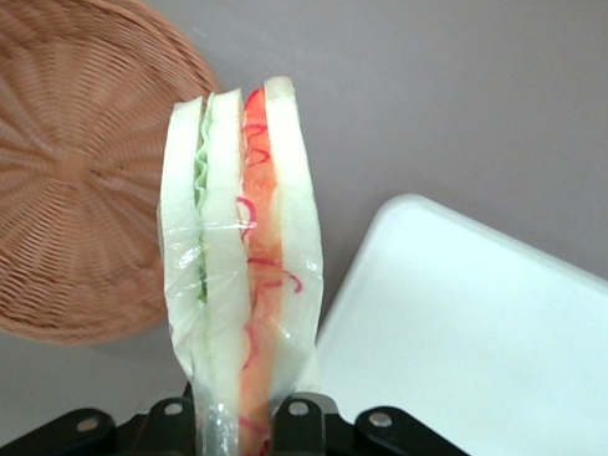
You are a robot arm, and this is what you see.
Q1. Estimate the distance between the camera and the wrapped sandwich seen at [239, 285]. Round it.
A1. Depth: 13 centimetres.

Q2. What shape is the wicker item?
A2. Round and shallow

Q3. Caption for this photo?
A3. Gripper holding a wrapped sandwich

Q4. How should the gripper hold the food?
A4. Gently, without squashing it

